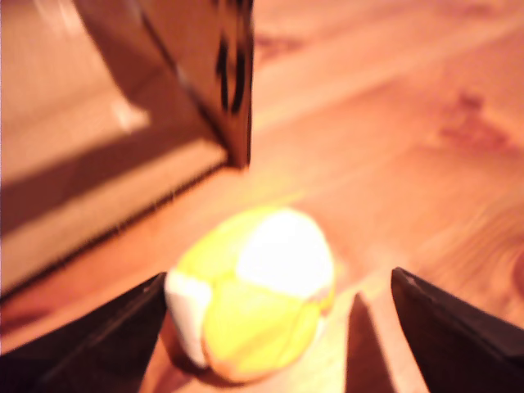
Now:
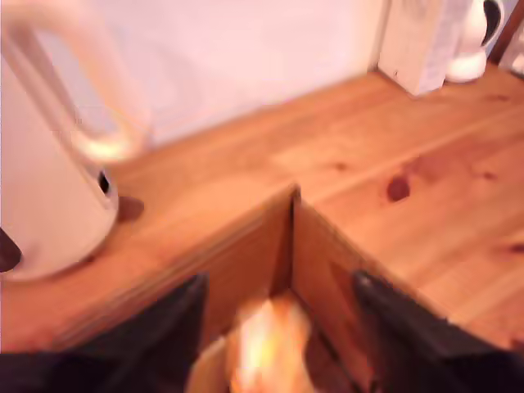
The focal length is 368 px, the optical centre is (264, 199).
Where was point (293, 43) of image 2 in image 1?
out of view
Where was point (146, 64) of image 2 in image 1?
out of view
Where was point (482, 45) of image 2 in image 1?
out of view
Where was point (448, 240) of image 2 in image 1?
out of view
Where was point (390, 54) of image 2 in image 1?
out of view
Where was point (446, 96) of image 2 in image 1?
out of view
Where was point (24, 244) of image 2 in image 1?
out of view
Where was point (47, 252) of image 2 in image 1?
out of view
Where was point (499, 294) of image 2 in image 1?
[445, 45]
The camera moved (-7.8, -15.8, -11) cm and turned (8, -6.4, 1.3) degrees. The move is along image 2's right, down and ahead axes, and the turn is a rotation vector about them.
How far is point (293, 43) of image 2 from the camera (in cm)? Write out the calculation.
In image 1: out of view, so can't triangulate
Estimated depth ≈ 47.9 cm
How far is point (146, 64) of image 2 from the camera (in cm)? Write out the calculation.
In image 1: out of view, so can't triangulate
Estimated depth ≈ 40.5 cm
